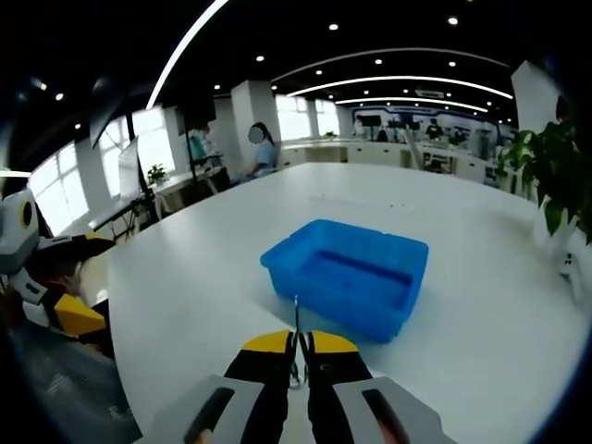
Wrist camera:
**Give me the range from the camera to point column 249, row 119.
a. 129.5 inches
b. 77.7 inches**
a. 129.5 inches

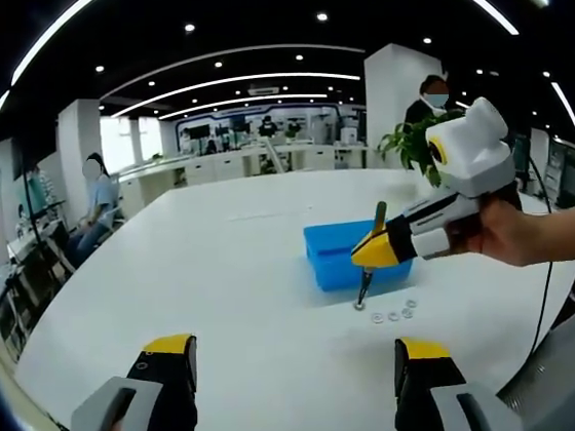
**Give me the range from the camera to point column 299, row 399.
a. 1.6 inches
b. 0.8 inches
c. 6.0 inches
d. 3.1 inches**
c. 6.0 inches

